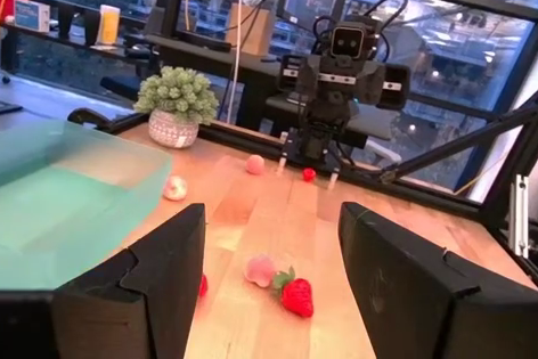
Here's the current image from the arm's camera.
Q1. Project the fingertip-to-translucent teal tub located at x=1, y=211 vector onto the approach axis: how long is it? Tell me briefly.
A1. 0.251 m more.

Q2. Please say if the translucent teal tub located at x=1, y=211 is on the left or right of the tool. Tell me briefly.
A2. Confirmed: left.

